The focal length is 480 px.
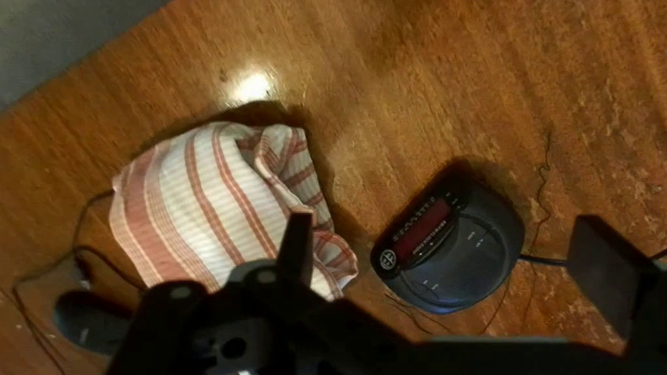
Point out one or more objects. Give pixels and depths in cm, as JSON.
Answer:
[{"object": "alarm clock", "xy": [450, 251], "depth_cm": 42.7}]

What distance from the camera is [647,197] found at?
0.439 m

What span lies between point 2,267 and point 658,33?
69.0 cm

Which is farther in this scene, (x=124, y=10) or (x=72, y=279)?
(x=124, y=10)

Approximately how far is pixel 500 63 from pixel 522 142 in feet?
0.248

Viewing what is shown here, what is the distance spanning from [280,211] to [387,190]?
0.115m

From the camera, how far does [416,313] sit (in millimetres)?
513

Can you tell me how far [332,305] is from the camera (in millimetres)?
97

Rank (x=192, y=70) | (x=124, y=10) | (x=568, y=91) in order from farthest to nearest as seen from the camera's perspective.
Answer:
(x=124, y=10) > (x=192, y=70) > (x=568, y=91)

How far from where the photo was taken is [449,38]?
0.408 metres

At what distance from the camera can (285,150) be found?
42.4cm

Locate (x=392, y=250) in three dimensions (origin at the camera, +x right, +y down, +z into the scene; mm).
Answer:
(56, 60, 457)

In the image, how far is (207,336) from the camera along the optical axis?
0.358 ft

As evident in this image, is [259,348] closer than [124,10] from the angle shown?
Yes

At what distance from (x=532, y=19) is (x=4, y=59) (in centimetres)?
130.9

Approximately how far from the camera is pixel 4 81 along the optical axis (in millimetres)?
1250

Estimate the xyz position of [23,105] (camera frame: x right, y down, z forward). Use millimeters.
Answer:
(-298, -80, 472)

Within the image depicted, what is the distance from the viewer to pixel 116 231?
1.389 ft
